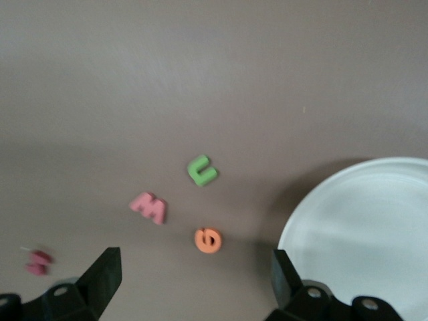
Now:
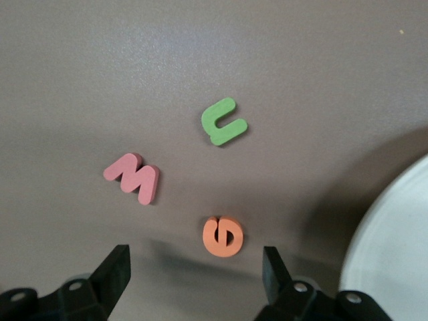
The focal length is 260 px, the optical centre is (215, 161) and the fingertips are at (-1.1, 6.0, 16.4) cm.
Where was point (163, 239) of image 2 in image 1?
[170, 244]
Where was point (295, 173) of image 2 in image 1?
[249, 198]
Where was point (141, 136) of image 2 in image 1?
[151, 181]
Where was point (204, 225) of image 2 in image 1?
[195, 233]
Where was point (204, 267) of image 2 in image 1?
[197, 260]
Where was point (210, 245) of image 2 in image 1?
[200, 246]
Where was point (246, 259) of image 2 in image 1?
[224, 253]
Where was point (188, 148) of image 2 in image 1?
[182, 187]
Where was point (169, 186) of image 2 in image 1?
[172, 211]
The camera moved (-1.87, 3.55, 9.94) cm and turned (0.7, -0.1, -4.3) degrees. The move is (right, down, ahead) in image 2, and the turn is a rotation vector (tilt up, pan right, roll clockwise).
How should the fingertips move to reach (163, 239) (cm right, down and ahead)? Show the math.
Same point in image 1: (170, 244)
Lens distortion: small
With the camera's turn undone = (170, 244) rotated by (-0.7, 0.1, 4.3) degrees = (164, 244)
Parallax in y = 244 − 239 = 5 px, too small to triangulate
Depth ≈ 17.6 cm
Right of the camera = (x − centre x) × depth ÷ focal length = (163 − 215) × 17.6 ÷ 260 = -3.5 cm
Down from the camera = (y − centre y) × depth ÷ focal length = (239 − 161) × 17.6 ÷ 260 = 5.3 cm
From the fingertips = (right, down, depth) − fingertips = (-3.5, 5.3, 17.6) − (-1.1, 6.0, 16.4) = (-2.4, -0.7, 1.2) cm
Would closing now pinch that exact spot? maybe
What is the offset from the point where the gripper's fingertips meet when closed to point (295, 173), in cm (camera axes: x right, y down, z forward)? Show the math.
Same point in image 1: (249, 198)
Lens distortion: small
With the camera's turn undone = (249, 198) rotated by (-0.7, 0.1, 4.3) degrees = (247, 204)
Parallax in x = 247 − 295 = -48 px
Pixels from centre = 247 − 215 = 32 px
Depth = (focal length × move right − pixels from centre × move ahead) ÷ parallax = (260 × (-1.87) − 32 × 9.94) ÷ (-48) = (-486.2 − 318.08) ÷ (-48) = -804.28 ÷ (-48) = 16.8 cm
Right of the camera = (x − centre x) × depth ÷ focal length = (295 − 215) × 16.8 ÷ 260 = 5.2 cm
Down from the camera = (y − centre y) × depth ÷ focal length = (173 − 161) × 16.8 ÷ 260 = 0.8 cm
From the fingertips = (right, down, depth) − fingertips = (5.2, 0.8, 16.8) − (-1.1, 6.0, 16.4) = (6.3, -5.2, 0.4) cm
Would closing now pinch that exact spot? no
